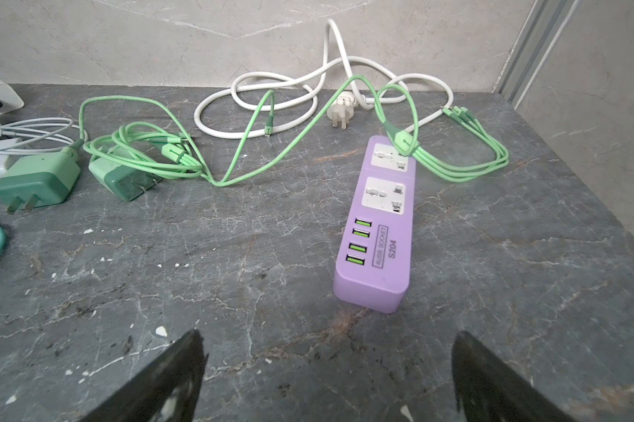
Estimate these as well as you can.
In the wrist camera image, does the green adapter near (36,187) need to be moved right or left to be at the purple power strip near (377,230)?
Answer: Right
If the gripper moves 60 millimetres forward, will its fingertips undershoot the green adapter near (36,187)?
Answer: Yes
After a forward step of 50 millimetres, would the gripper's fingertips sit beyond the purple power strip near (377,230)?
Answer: No
